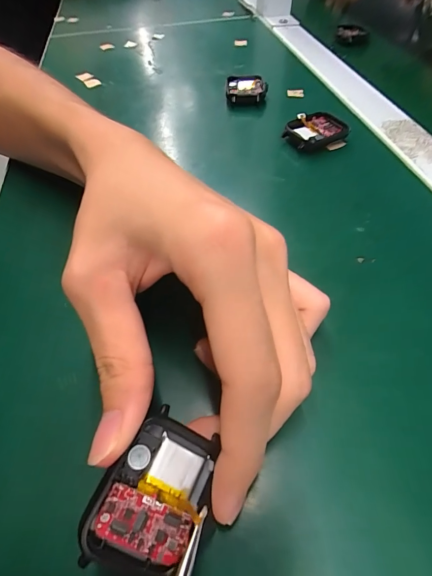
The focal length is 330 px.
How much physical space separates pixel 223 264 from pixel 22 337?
12.8 centimetres

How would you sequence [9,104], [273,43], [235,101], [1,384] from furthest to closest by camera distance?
[273,43]
[235,101]
[9,104]
[1,384]

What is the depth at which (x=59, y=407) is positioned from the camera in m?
0.146

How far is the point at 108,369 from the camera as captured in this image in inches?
4.41

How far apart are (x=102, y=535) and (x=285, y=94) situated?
1.209 ft

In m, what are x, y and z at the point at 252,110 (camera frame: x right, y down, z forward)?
(0.034, -0.169, 0.310)

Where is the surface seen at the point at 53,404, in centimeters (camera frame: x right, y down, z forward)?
(-7.3, 5.2, 14.7)

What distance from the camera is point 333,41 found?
400 millimetres

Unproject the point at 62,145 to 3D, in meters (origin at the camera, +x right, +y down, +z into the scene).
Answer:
(-0.085, -0.079, 0.182)

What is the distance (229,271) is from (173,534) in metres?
0.087

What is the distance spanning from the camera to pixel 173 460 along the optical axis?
112 millimetres

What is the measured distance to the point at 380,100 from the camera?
30.0 cm

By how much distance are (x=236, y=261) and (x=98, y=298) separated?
52mm

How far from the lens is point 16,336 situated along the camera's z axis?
0.557ft

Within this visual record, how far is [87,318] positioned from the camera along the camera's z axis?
118 mm

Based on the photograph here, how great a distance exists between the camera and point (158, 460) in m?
0.111

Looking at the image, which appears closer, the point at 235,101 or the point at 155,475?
the point at 155,475

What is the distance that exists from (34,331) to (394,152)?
0.275m

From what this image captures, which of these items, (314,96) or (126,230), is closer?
(126,230)

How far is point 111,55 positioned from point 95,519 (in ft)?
1.680

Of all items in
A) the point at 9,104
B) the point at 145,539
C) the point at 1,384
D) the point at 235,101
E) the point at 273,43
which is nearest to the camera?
the point at 145,539

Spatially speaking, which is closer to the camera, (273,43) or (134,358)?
(134,358)

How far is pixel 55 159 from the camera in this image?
7.78 inches
